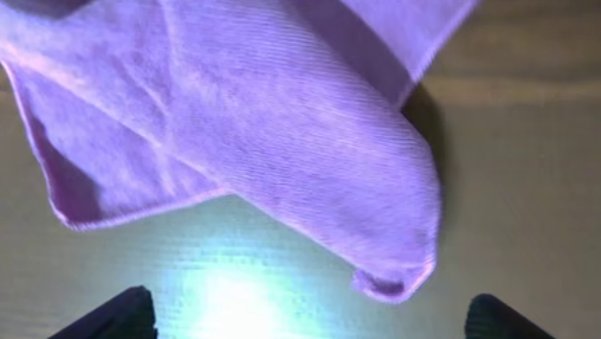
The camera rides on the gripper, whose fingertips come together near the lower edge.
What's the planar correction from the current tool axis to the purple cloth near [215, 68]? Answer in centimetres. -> 4.9 to the left, 1.8 up
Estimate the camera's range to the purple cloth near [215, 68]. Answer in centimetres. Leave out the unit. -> 23.3
